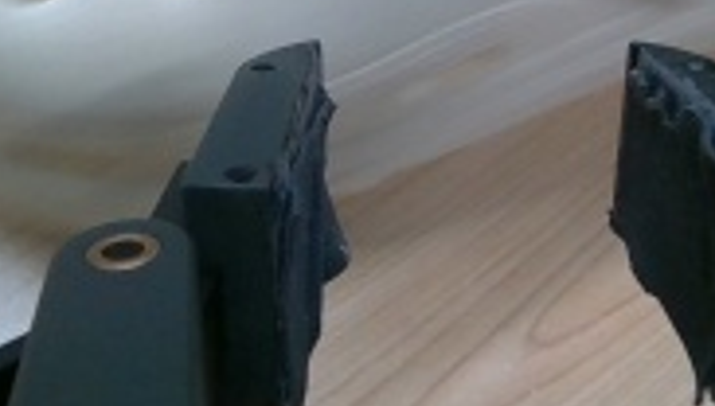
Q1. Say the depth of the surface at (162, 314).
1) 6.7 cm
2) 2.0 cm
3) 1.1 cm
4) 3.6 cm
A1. 1

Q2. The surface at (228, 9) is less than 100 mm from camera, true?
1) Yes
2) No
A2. 2

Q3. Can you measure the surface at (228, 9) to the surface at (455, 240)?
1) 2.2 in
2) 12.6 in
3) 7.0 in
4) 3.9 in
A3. 4

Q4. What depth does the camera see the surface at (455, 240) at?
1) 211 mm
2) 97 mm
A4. 1

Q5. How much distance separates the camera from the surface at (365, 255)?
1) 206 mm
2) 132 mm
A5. 1

